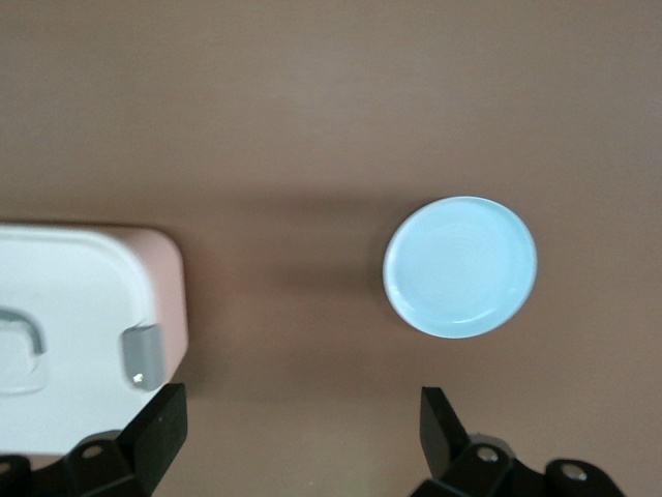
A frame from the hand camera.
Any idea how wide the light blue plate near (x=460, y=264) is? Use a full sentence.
The physical width of the light blue plate near (x=460, y=264) comes out to 18.7 centimeters.
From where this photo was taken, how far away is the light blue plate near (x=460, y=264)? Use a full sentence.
The camera is separated from the light blue plate near (x=460, y=264) by 50.7 centimeters.
